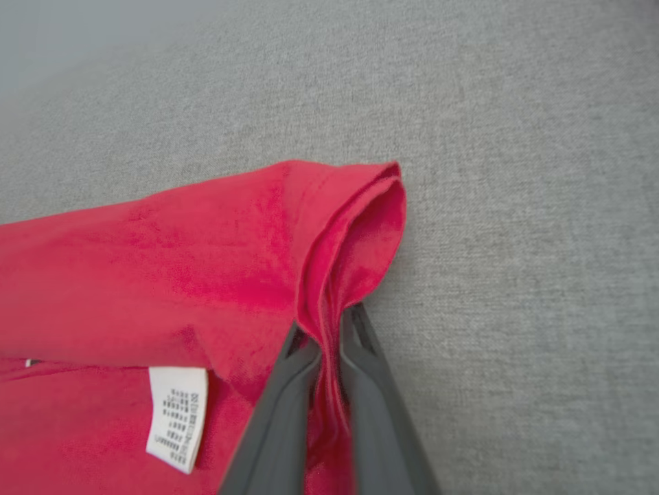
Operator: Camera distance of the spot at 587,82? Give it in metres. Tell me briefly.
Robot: About 0.132 m.
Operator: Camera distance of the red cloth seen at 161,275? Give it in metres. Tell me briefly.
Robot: About 0.137 m.
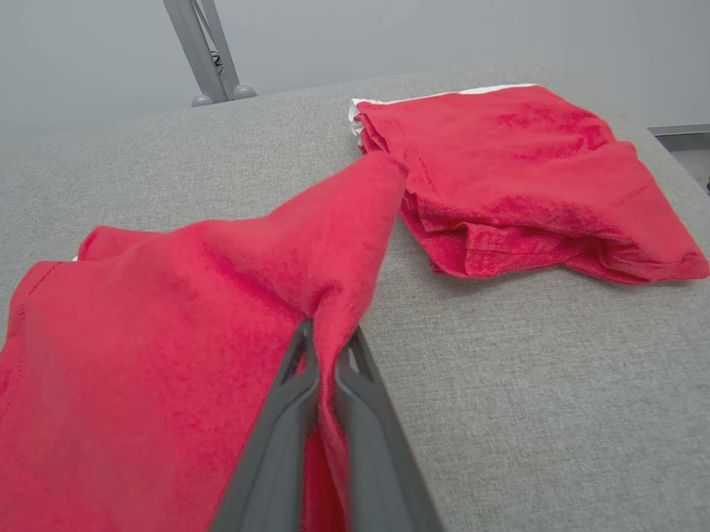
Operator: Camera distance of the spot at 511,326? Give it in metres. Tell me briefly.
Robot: About 0.188 m.
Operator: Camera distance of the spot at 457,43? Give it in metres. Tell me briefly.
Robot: About 0.613 m.
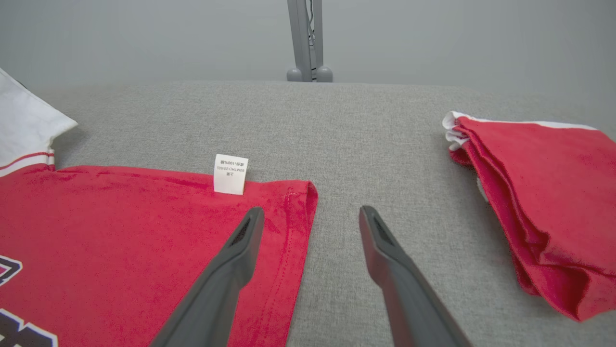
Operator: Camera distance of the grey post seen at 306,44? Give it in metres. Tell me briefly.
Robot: About 0.538 m.
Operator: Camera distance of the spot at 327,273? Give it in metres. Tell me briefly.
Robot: About 0.156 m.
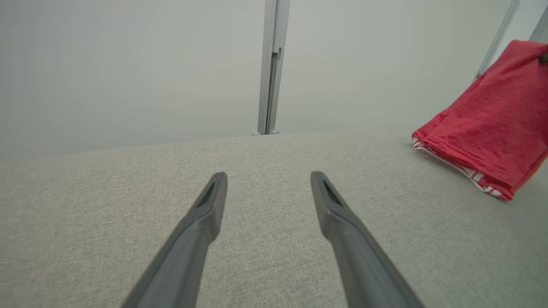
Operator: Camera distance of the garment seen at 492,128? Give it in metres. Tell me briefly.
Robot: About 0.306 m.
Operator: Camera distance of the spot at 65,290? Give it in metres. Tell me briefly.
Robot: About 0.142 m.
